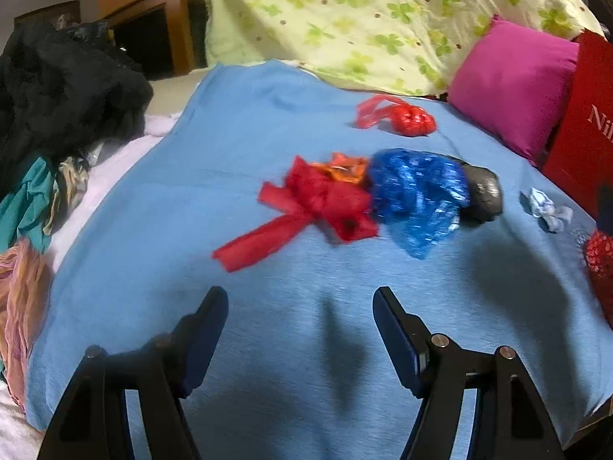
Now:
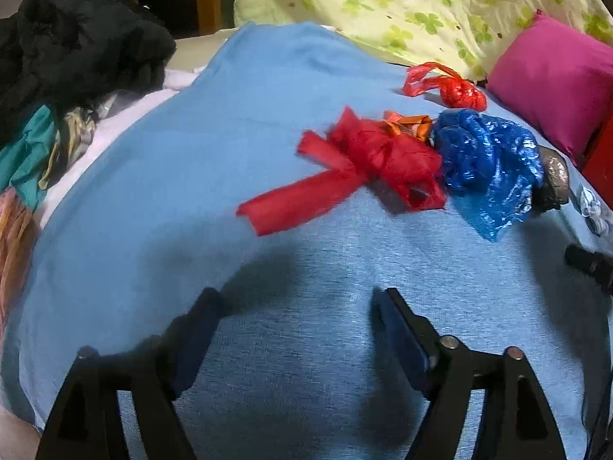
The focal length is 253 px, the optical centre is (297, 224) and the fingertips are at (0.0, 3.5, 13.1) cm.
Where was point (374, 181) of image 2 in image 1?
[318, 220]
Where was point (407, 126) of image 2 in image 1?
[348, 168]
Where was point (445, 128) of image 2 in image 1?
[373, 170]
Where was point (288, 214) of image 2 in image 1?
[250, 254]
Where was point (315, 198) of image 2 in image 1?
[272, 239]
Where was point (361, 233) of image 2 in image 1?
[304, 264]
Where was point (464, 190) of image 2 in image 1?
[395, 218]
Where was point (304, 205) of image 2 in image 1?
[262, 245]
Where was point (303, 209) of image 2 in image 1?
[262, 249]
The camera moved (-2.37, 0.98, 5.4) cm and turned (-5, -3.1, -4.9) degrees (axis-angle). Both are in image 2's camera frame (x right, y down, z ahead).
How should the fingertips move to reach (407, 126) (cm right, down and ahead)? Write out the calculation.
Same point in image 1: (348, 168)
Lens distortion: too large to triangulate
Estimated depth ≈ 19.2 cm
Right of the camera ≈ 9.5 cm
Down from the camera ≈ -8.5 cm
From the fingertips = (right, down, depth) - fingertips = (9.5, -8.5, 19.2) - (0.0, 3.5, 13.1) = (9.5, -12.0, 6.1) cm
Is that point where the fingertips would close? no
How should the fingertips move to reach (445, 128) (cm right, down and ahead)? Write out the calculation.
Same point in image 1: (373, 170)
Lens distortion: too large to triangulate
Estimated depth ≈ 15.5 cm
Right of the camera ≈ 11.0 cm
Down from the camera ≈ -7.1 cm
From the fingertips = (right, down, depth) - fingertips = (11.0, -7.1, 15.5) - (0.0, 3.5, 13.1) = (11.0, -10.6, 2.4) cm
Is that point where the fingertips would close? no
